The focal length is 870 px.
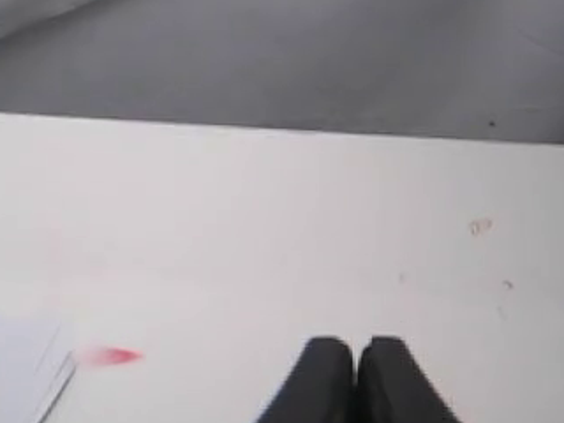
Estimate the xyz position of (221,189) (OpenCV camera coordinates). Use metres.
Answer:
(-0.044, -0.016, 0.639)

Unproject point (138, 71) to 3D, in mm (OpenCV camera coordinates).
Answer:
(-165, -162, 1016)

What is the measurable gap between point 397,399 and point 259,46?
2.959ft

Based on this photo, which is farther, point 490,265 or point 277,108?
point 277,108

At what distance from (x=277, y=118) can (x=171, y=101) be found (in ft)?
0.413

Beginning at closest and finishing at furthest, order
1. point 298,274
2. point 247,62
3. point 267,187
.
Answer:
point 298,274 < point 267,187 < point 247,62

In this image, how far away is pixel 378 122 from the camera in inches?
39.41

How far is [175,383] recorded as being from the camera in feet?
1.489

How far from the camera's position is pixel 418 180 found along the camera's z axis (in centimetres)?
64.7

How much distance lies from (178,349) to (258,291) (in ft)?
0.224

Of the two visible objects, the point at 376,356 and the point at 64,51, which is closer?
the point at 376,356

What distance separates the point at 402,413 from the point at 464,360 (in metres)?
0.386

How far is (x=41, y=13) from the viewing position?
38.89 inches

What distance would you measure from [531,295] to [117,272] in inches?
9.96

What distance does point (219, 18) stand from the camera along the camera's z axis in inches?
37.87

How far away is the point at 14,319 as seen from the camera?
0.502 meters

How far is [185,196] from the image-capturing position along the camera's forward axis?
628 mm

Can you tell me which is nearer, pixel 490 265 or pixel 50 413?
pixel 50 413

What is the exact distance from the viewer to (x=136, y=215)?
0.606 metres

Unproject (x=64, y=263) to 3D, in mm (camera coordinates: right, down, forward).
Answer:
(-135, 32, 554)

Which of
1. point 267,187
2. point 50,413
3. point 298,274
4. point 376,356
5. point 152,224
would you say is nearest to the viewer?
point 376,356

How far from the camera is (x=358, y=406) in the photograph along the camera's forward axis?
0.321 feet

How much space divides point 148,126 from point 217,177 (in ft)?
0.371
